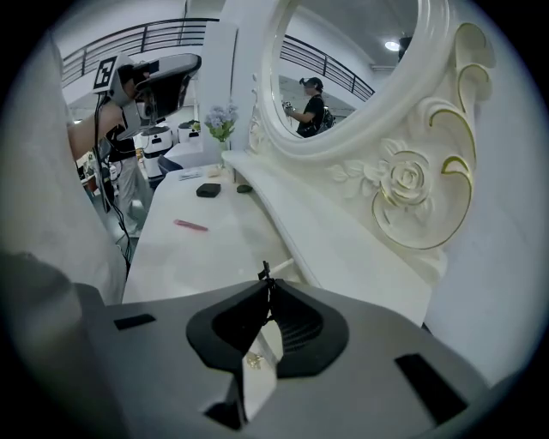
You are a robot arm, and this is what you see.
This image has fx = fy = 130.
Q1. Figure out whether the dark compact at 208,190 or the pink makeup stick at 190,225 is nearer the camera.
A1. It looks like the pink makeup stick is nearer.

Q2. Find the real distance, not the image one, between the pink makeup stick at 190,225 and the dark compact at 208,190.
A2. Roughly 5.6 inches in a straight line.

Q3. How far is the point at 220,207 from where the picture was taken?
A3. Its depth is about 13.5 inches.

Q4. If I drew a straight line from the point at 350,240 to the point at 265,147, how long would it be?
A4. Around 16.2 inches.

